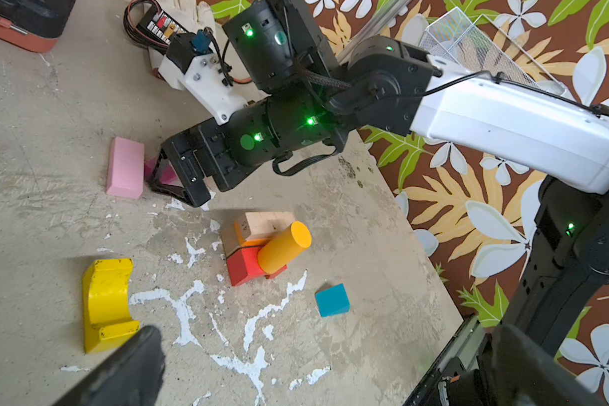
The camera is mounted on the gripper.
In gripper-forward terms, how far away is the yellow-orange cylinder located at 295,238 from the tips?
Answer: 20.9 cm
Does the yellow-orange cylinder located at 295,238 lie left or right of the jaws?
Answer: Left
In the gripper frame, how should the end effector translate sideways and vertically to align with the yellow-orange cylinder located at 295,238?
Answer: 3.1 cm to the left and 13.5 cm down
